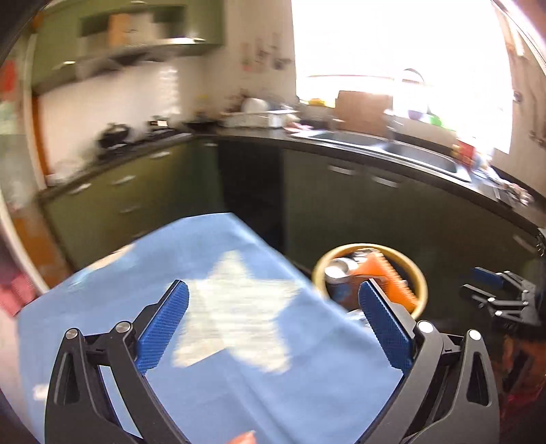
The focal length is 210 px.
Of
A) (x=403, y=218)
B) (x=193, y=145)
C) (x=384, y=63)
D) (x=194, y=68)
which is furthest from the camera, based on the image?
(x=194, y=68)

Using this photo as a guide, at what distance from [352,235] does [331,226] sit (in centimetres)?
10.8

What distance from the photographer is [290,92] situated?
1.31m

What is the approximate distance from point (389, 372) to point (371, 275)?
18.2cm

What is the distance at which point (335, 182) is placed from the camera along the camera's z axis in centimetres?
80.1

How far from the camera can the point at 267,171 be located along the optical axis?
1054mm

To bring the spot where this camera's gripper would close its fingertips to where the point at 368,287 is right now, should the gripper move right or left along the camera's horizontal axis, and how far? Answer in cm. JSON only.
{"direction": "right", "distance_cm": 5.1}

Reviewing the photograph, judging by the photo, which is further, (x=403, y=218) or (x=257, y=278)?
(x=403, y=218)

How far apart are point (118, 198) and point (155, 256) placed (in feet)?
3.89

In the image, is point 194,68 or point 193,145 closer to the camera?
point 193,145

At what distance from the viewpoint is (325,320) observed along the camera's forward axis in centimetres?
25.2

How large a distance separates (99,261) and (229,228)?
1.030ft

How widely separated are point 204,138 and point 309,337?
4.707 ft

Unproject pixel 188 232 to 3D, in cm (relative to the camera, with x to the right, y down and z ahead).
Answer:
(-16.8, 1.5, 41.0)

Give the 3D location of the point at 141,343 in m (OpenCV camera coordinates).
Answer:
(-0.049, 0.045, 0.060)

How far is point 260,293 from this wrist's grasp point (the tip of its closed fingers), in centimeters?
18.4

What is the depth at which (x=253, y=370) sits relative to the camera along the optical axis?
0.20m

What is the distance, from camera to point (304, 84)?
1235 millimetres

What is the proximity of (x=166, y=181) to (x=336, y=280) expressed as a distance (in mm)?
1431

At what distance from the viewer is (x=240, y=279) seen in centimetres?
32.6

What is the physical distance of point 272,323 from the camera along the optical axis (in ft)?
0.84

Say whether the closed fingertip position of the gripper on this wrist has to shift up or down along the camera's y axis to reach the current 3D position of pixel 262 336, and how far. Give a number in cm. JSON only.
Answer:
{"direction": "down", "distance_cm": 10.7}

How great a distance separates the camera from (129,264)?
33.2 centimetres

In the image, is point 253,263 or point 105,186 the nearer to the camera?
point 253,263

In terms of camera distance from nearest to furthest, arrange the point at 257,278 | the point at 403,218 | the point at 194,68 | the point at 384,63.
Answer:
1. the point at 257,278
2. the point at 403,218
3. the point at 384,63
4. the point at 194,68

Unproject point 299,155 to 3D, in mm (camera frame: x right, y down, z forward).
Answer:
(124, -301, 865)

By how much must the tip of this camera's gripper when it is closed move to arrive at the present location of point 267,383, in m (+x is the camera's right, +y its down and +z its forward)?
(-0.003, 0.142, 0.056)
